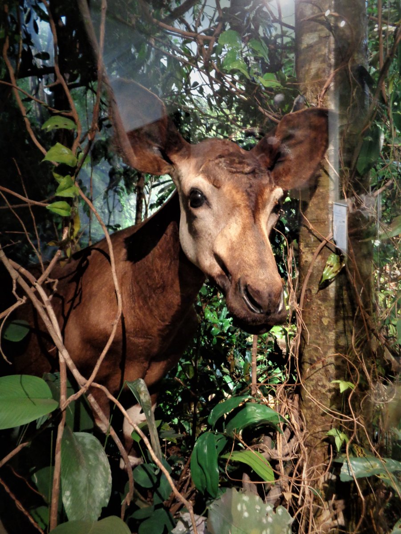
> The green leaf at (x=83, y=475) is how far from the camera (centimetres)?
The z-distance from the camera to the green leaf at (x=83, y=475) is 98.0 cm.
> Camera-to-small placard at (x=341, y=224) range (centimetres)?
From the lens, the small placard at (x=341, y=224) is about 116.4 cm away.
> Could you estimate how far pixel (x=396, y=269) is from the camera (centimetres)?
From where the picture was taken, pixel (x=396, y=269) is about 110.8 cm away.
> Depth estimate for pixel (x=20, y=191), please. (in centimetres)
The distance between the lens and pixel (x=20, y=191) is 137.9 cm.
> Guess how far pixel (x=187, y=79) is from the lens. (in centimetres)
The camera sees pixel (x=187, y=79) at a depth of 119.9 cm.
> In this picture, how far from the camera is pixel (x=373, y=359) (centimetres)?
The range from the camera to pixel (x=373, y=359) is 114.5 cm.
> Roughly how far is the green leaf at (x=83, y=475) from pixel (x=373, y=359) in the actual scene (centimetres)?
Measured point to point, the green leaf at (x=83, y=475) and pixel (x=373, y=359) are 60.3 cm apart.
